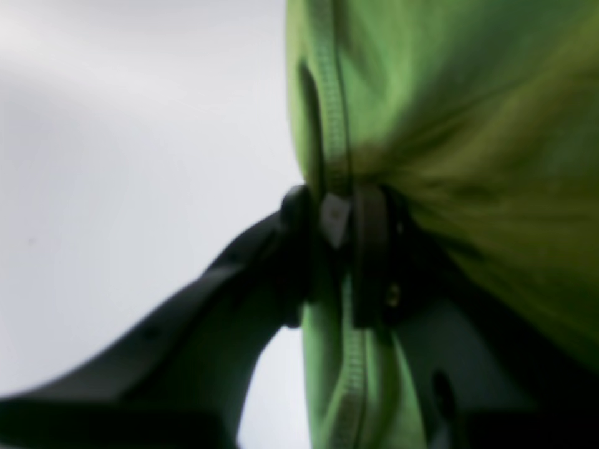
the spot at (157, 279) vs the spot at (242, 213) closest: the spot at (242, 213)
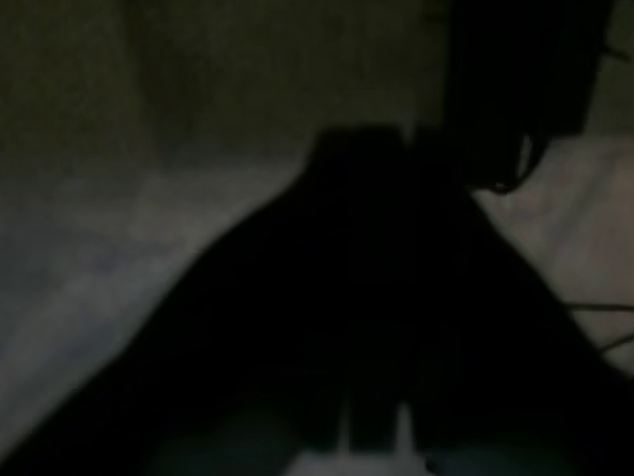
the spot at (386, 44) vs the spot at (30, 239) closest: the spot at (386, 44)
